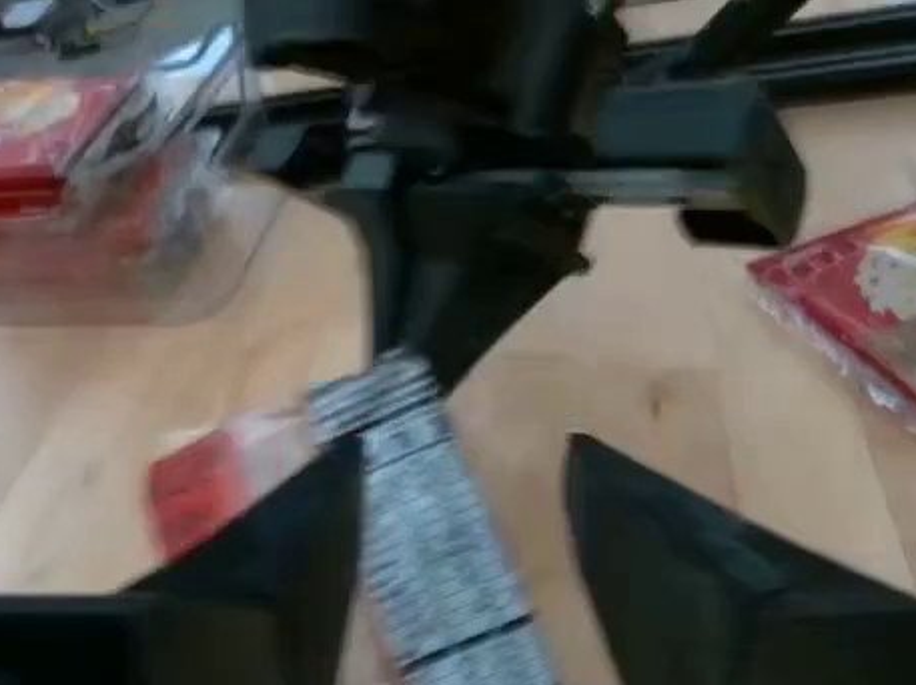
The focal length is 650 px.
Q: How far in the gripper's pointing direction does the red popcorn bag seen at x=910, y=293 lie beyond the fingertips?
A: 16 centimetres.
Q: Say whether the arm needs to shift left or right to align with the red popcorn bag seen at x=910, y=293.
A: Right.
